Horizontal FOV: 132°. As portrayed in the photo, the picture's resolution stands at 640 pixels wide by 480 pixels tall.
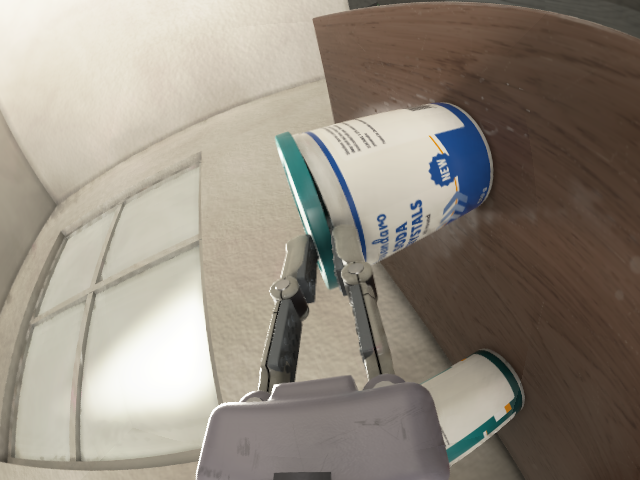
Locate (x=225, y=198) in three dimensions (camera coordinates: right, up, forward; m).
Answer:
(-0.287, 0.126, 0.803)

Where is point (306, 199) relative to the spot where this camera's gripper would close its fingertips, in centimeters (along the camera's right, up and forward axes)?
(-0.8, 2.9, 0.3)

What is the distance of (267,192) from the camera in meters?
0.773

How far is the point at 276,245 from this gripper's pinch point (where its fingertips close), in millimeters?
492

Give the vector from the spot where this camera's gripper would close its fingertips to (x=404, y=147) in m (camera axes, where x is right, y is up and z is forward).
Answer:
(0.046, 0.063, 0.018)

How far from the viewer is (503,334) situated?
213 millimetres

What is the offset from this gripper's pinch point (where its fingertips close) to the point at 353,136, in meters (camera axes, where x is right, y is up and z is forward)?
(0.017, 0.069, 0.020)

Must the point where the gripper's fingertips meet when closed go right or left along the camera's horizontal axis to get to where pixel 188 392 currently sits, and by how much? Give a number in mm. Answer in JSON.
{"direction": "left", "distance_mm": 264}

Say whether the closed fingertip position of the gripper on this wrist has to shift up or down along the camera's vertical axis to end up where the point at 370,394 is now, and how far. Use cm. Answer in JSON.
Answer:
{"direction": "down", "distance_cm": 2.3}

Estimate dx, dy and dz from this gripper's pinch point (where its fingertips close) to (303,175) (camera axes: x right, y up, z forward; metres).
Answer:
(-0.010, 0.042, 0.005)

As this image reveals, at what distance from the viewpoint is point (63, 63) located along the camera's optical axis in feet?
3.026

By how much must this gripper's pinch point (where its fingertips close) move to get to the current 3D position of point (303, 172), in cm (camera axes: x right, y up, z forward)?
(-1.0, 4.3, 0.5)

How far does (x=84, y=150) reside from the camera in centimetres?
132.9

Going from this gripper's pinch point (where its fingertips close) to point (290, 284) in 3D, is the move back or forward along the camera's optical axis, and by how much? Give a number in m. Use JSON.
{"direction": "back", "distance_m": 0.023}

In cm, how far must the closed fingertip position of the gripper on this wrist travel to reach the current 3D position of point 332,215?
2.4

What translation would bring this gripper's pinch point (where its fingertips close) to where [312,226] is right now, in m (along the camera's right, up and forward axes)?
(-0.006, 0.016, 0.005)

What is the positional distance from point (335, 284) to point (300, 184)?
64mm

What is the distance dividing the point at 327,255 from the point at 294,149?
0.191 ft

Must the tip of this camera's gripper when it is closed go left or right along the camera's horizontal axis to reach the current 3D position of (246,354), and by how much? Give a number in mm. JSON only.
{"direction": "left", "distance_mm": 128}
